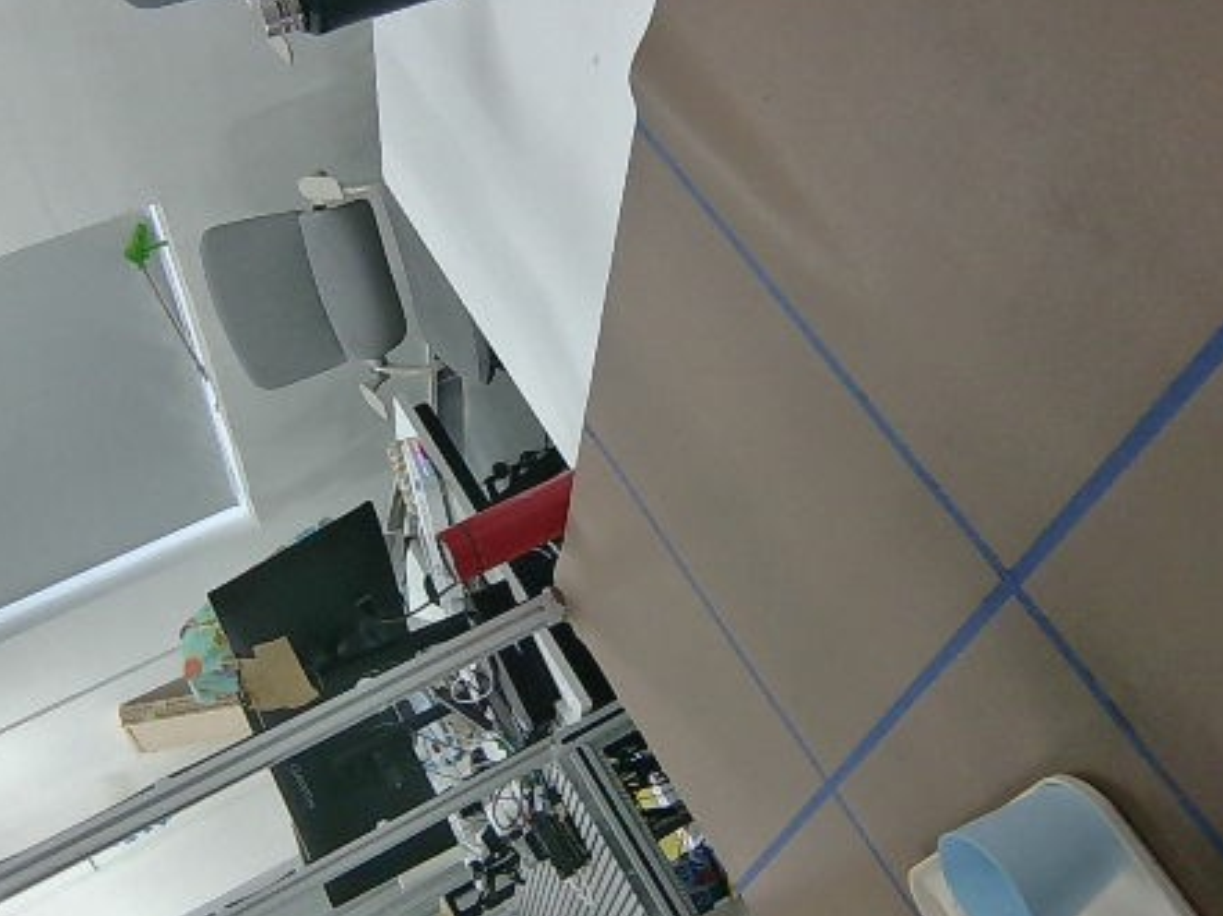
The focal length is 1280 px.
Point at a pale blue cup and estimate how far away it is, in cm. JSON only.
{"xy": [1030, 864], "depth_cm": 68.4}
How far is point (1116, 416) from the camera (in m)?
0.593
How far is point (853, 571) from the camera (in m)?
0.880
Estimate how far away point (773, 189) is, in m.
0.773
